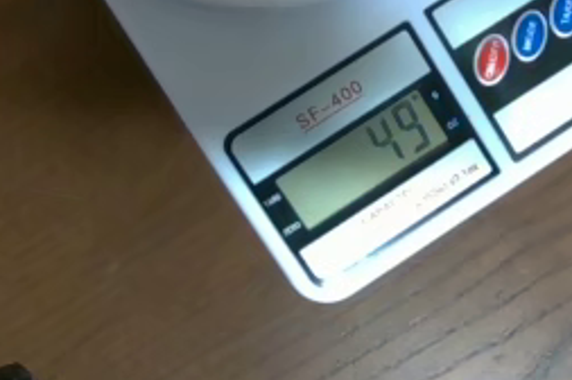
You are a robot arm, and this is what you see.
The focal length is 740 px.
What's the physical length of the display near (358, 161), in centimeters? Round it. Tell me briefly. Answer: Roughly 5cm.
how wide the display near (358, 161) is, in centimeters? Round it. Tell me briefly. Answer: About 2cm.
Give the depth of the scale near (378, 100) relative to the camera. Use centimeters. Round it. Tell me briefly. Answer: Roughly 22cm from the viewpoint.
